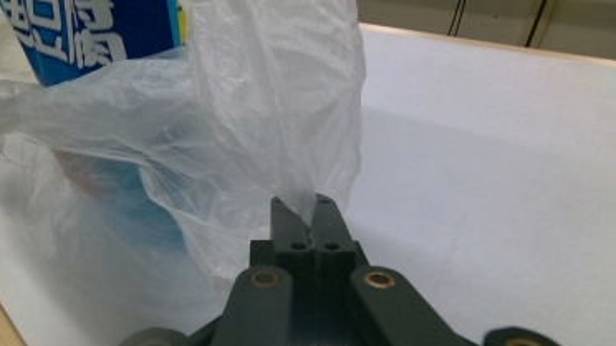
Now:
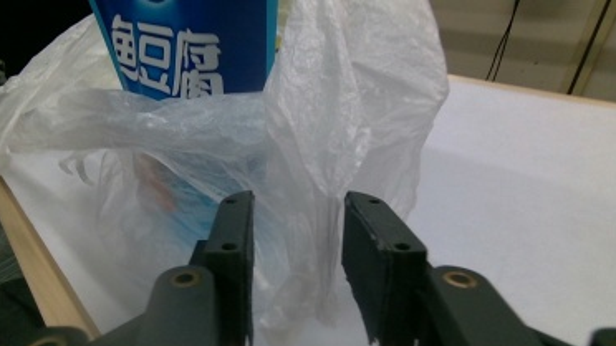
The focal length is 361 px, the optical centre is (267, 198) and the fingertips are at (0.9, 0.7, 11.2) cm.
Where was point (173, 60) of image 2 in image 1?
[63, 19]
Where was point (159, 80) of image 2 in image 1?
[54, 45]
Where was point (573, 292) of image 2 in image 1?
[526, 255]
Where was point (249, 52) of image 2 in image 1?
[145, 4]
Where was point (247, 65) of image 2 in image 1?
[148, 21]
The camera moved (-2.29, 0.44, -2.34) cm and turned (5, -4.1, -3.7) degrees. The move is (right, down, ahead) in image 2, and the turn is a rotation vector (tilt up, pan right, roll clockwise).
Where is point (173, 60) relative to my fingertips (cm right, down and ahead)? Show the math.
Same point in image 1: (63, 19)
Lens distortion: small
Without the rotation = (63, 19) rotated by (-5, 4.1, 3.7) degrees = (113, 51)
Parallax in x = 113 - 173 = -60 px
Pixels from centre = 113 - 267 = -154 px
Depth = (focal length · move right - pixels from centre · move ahead) / parallax = (361 · (-2.29) - (-154) · (-2.34)) / (-60) = (-826.69 - 360.36) / (-60) = -1187.05 / (-60) = 19.8 cm
Right of the camera = (x - centre x) · depth / focal length = (173 - 267) · 19.8 / 361 = -5.2 cm
Down from the camera = (y - centre y) · depth / focal length = (60 - 198) · 19.8 / 361 = -7.6 cm
Offset = (right, down, depth) - fingertips = (-5.2, -7.6, 19.8) - (0.9, 0.7, 11.2) = (-6.1, -8.3, 8.6) cm
Between the fingers? no
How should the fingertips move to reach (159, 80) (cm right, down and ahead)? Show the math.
Same point in image 1: (54, 45)
Lens distortion: small
Without the rotation = (54, 45) rotated by (-5, 4.1, 3.7) degrees = (102, 74)
Parallax in x = 102 - 159 = -57 px
Pixels from centre = 102 - 267 = -165 px
Depth = (focal length · move right - pixels from centre · move ahead) / parallax = (361 · (-2.29) - (-165) · (-2.34)) / (-57) = (-826.69 - 386.1) / (-57) = -1212.79 / (-57) = 21.3 cm
Right of the camera = (x - centre x) · depth / focal length = (159 - 267) · 21.3 / 361 = -6.4 cm
Down from the camera = (y - centre y) · depth / focal length = (80 - 198) · 21.3 / 361 = -7.0 cm
Offset = (right, down, depth) - fingertips = (-6.4, -7.0, 21.3) - (0.9, 0.7, 11.2) = (-7.3, -7.7, 10.1) cm
Between the fingers? no
